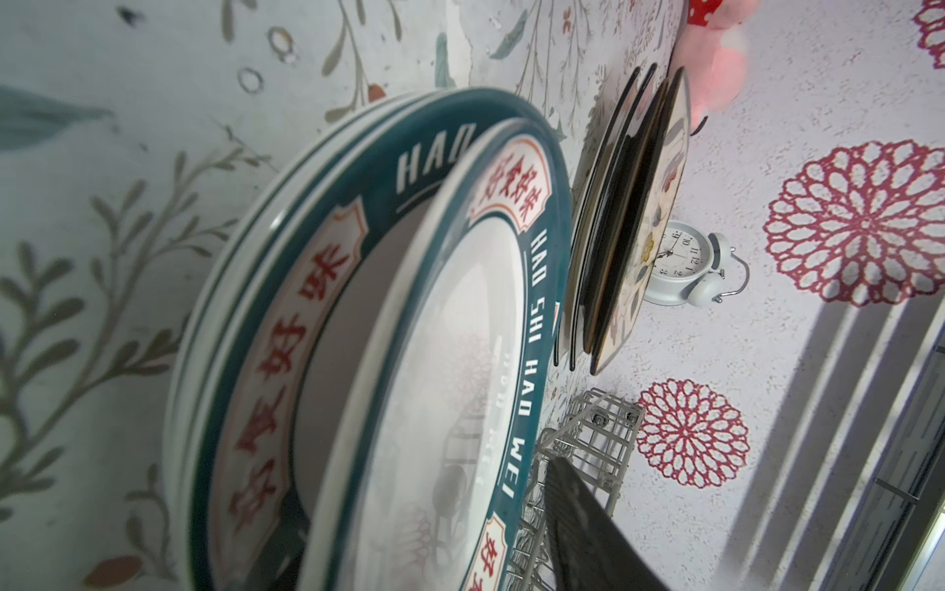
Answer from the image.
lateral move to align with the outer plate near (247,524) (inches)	left 1.8
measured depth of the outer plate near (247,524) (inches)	2.7
